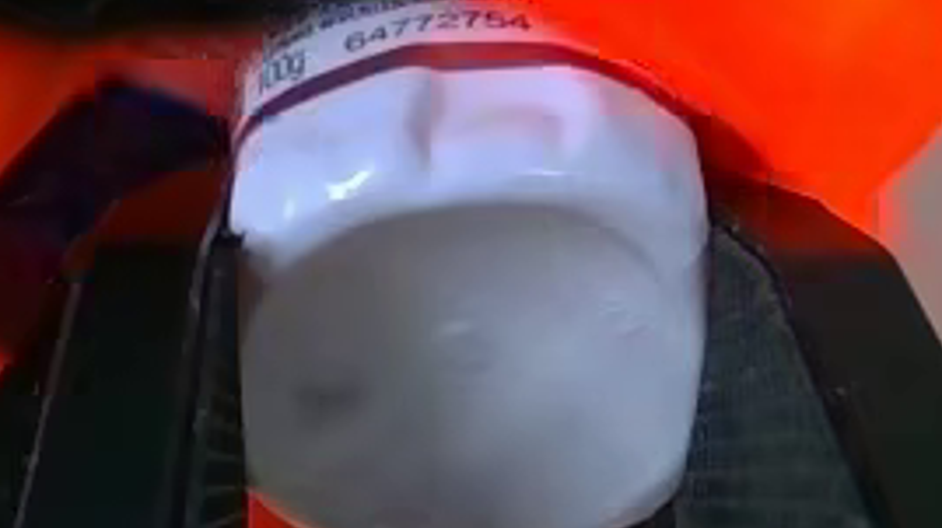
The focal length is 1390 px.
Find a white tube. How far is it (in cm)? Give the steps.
Location: (467, 309)
Endpoints: (246, 274), (705, 274)
Apparent size = 705 - 246 = 459 px
Actual size ~ 2.6 cm
Depth = focal length * actual size / apparent size = 1390 * 2.6 / 459 = 7.9 cm
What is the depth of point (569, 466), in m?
0.086
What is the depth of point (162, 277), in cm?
7.5
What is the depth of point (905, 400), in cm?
6.6
